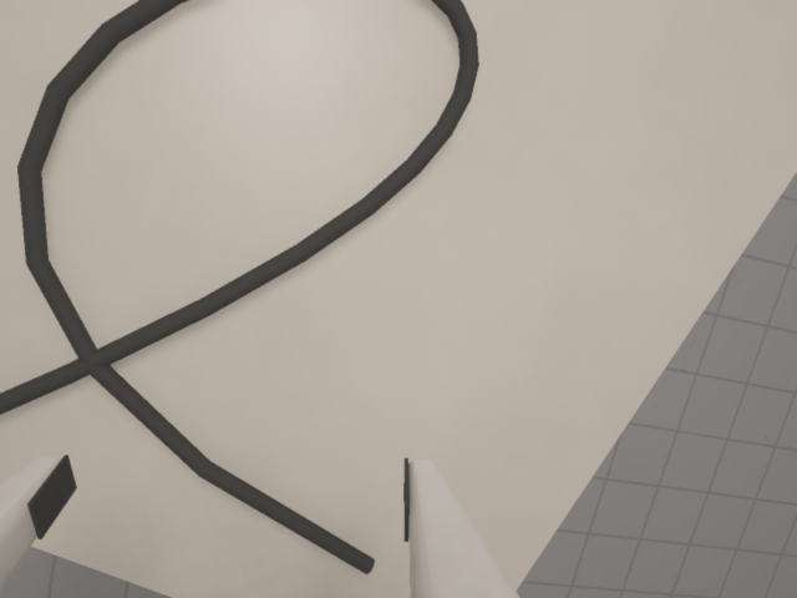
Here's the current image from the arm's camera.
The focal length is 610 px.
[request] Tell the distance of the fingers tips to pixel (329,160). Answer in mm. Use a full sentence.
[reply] Pixel (329,160) is located 99 millimetres from the end effector's fingertips.
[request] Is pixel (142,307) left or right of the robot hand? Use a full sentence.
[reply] With respect to the fingers, pixel (142,307) is located on the left.
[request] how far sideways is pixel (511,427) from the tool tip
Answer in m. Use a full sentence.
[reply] Relative to the jaws, the side-to-side position of pixel (511,427) is 0.075 metres to the right.
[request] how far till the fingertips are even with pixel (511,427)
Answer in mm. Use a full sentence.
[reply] The forward distance from the fingertips along the gripper's axis to pixel (511,427) is 79 millimetres.
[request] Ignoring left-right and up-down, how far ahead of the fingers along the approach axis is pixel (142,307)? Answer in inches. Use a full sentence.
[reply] The along-axis distance from the fingertips to pixel (142,307) works out to 2.6 inches.
